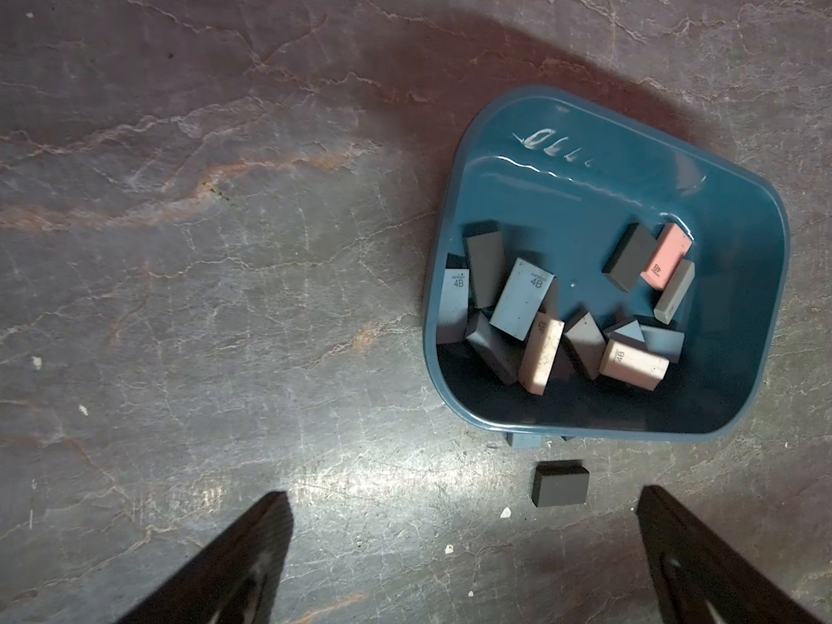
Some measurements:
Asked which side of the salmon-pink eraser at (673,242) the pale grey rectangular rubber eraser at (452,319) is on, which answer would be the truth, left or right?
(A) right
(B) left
(B) left
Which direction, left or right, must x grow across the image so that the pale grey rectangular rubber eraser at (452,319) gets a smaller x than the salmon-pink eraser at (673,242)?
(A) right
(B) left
(A) right
